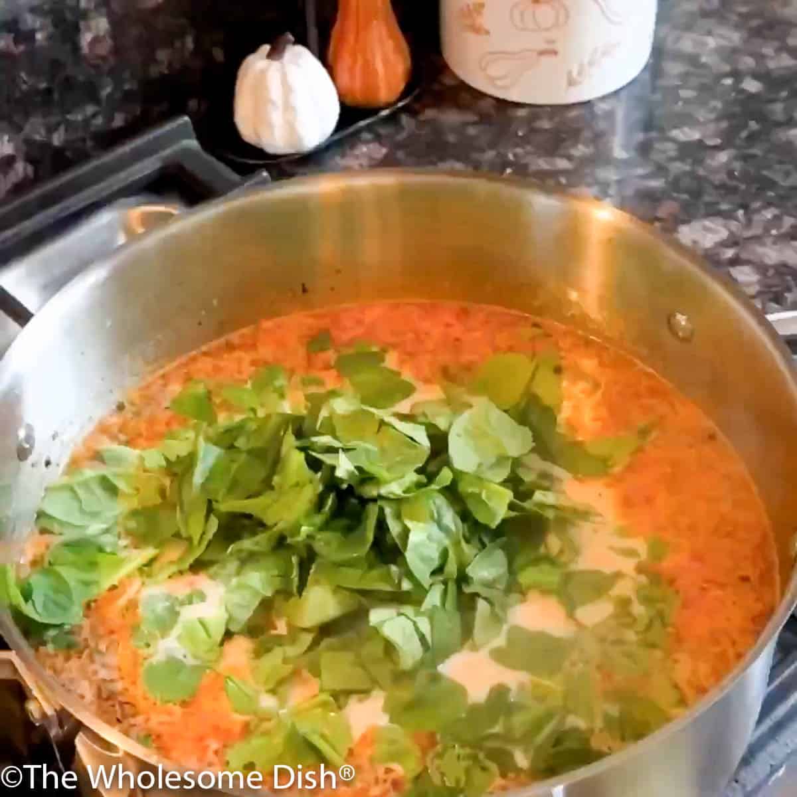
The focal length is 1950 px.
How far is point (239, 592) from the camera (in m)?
0.909
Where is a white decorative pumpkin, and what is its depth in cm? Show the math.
Location: (285, 99)
Edge pixels: (272, 44), (298, 151)
Span in the image = √((298 − 272)² + (151 − 44)²) = 110 px
Real span ≈ 6.0 cm
Depth = focal length × real span ÷ span in the image = 1950 × 6.0 ÷ 110 = 106.4 cm
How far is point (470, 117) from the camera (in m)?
1.130
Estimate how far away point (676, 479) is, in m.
0.982
